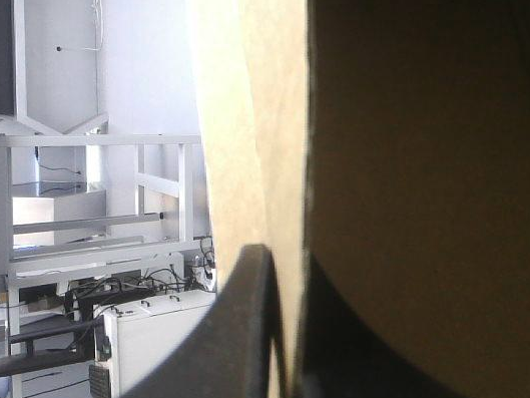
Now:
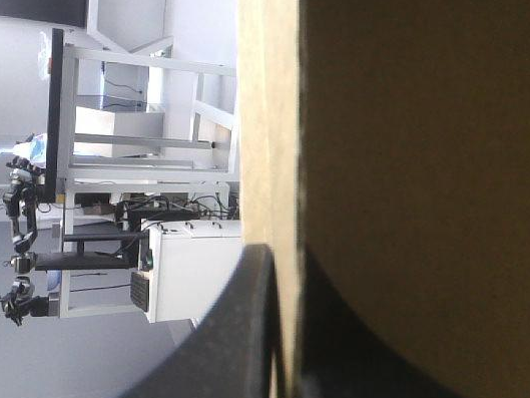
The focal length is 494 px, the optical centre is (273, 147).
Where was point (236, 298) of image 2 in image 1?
on the gripper
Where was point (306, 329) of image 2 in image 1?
on the gripper
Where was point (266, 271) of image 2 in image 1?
on the gripper
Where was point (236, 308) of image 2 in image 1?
on the gripper
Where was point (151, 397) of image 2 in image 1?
on the gripper
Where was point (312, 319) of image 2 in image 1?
on the gripper
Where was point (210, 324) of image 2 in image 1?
on the gripper
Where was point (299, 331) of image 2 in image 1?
on the gripper
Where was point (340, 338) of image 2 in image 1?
on the gripper
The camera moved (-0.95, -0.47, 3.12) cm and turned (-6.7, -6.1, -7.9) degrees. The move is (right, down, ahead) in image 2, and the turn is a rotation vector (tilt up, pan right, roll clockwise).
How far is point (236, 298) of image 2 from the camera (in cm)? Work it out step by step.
In image 1: it moves with the camera, so can't triangulate
Estimated depth ≈ 8.9 cm
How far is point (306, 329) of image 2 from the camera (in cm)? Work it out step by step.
In image 1: it moves with the camera, so can't triangulate
Estimated depth ≈ 8.0 cm
